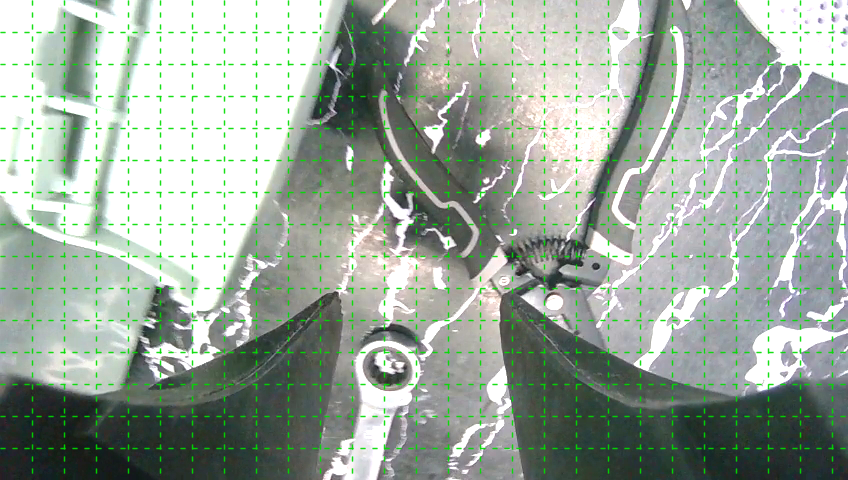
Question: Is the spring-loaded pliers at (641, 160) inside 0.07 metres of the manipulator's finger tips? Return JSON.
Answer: {"result": false}

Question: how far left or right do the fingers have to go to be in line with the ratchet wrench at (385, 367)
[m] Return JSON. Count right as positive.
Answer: {"right_m": -0.012}

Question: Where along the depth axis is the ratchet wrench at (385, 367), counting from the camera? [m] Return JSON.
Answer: {"result_m": 0.225}

